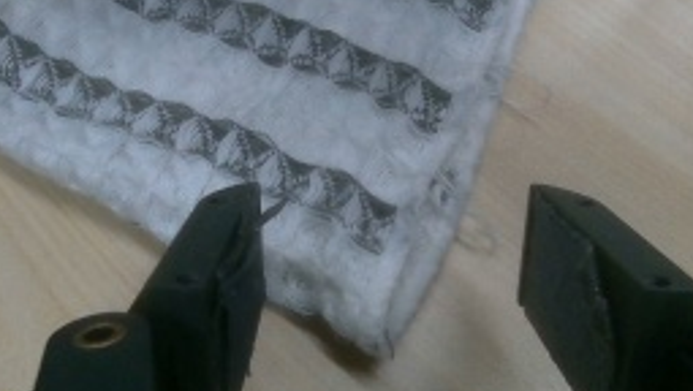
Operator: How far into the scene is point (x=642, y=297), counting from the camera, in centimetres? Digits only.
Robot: 6.8
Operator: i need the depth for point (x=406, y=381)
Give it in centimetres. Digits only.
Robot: 11.6
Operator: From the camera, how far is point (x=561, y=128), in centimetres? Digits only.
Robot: 14.5
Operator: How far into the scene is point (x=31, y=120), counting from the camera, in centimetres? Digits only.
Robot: 13.4
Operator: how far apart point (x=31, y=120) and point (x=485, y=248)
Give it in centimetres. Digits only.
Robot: 10.7
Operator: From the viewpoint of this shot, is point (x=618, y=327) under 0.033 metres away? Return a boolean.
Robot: False
